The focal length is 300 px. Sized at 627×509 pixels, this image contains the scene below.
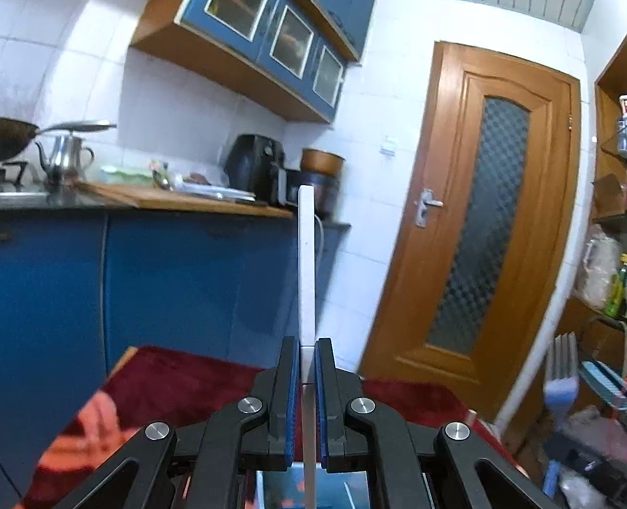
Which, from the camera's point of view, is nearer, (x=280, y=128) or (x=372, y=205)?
(x=372, y=205)

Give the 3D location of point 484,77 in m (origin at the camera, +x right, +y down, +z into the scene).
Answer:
(0.865, -0.910, 1.161)

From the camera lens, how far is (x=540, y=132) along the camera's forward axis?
3.579ft

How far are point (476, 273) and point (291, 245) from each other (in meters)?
0.87

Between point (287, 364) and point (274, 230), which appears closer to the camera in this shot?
point (287, 364)

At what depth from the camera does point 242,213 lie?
79.7 cm

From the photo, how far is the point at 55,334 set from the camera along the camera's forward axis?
0.42m

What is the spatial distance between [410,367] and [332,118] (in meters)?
1.40

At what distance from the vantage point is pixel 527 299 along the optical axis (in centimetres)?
118.7

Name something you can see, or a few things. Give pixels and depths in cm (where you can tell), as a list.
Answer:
- flat white utensil [307, 265]: 13.6 cm
- light blue holder box [360, 505]
- blue-handled fork [561, 373]

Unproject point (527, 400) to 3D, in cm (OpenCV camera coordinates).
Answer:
(104.4, 69.5, 106.6)

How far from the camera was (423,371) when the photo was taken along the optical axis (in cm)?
138.3

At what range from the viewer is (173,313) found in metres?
0.72

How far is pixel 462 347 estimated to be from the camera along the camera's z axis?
1.33 meters

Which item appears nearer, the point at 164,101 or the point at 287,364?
the point at 287,364

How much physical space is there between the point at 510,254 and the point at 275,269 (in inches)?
42.58

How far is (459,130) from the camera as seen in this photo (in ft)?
4.07

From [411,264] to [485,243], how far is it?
0.38 m
